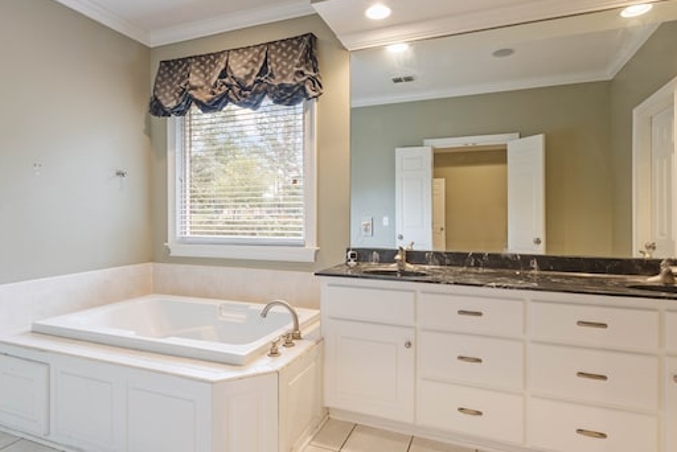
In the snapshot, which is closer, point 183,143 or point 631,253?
point 631,253

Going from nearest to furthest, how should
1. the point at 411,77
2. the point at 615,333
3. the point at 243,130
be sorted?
the point at 615,333, the point at 411,77, the point at 243,130

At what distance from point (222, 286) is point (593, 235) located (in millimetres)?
2519

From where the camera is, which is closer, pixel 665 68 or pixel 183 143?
pixel 665 68

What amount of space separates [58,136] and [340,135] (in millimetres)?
1841

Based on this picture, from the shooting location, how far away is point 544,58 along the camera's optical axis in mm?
2226

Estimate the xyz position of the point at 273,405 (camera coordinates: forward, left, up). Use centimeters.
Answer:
(169, 29, -79)

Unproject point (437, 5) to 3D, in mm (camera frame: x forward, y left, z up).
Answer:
(2102, -542, 1211)

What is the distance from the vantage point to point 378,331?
6.65 feet

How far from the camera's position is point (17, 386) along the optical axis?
205cm

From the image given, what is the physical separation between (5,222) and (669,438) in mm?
3485

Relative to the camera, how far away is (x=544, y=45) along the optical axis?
2.18 m

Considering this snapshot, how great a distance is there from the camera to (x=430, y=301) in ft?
6.35

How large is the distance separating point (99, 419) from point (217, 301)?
1.08 metres

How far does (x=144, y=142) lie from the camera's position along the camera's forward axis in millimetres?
3120

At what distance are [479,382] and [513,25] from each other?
193 cm

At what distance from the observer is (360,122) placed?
2596mm

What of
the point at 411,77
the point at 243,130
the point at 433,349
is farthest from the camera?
the point at 243,130

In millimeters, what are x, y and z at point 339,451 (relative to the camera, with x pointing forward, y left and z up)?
(1913, -4, -1130)

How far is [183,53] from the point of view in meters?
3.03

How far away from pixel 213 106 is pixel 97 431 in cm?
213

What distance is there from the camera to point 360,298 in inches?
81.5

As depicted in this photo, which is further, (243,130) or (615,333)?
(243,130)
